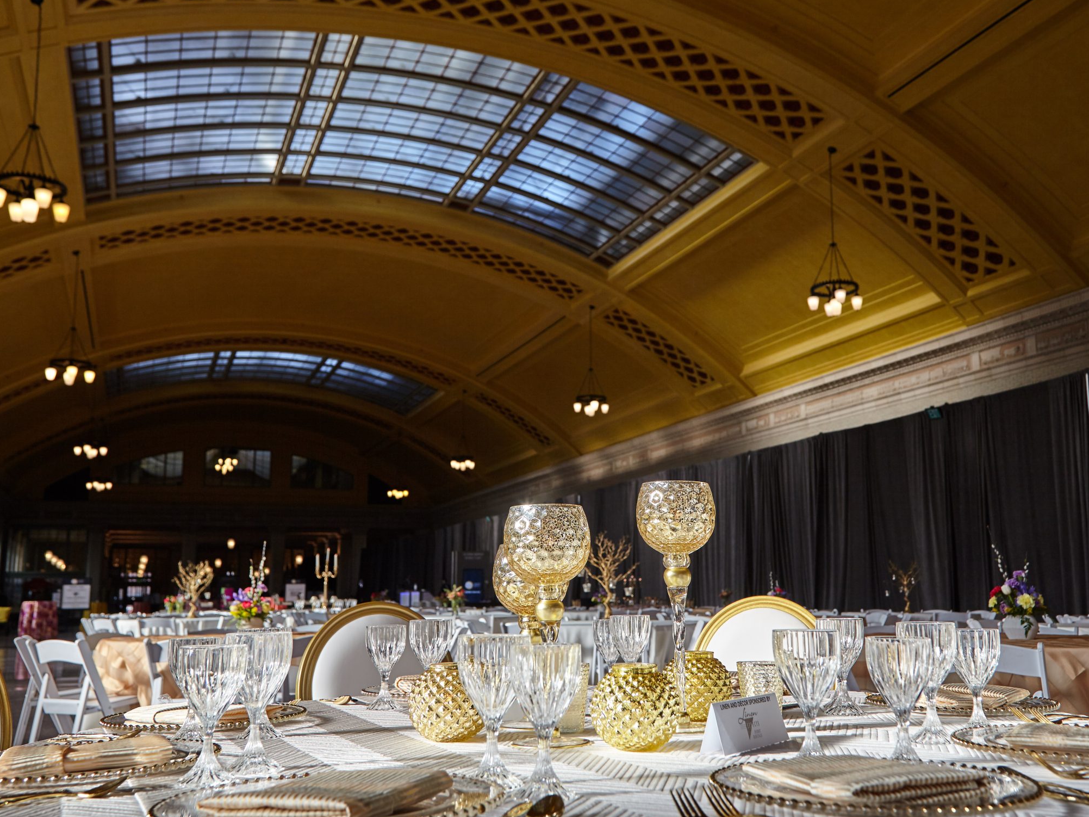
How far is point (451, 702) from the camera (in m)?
1.640
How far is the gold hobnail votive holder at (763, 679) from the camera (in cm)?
169.4
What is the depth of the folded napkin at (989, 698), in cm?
200.4
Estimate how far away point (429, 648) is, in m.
1.924
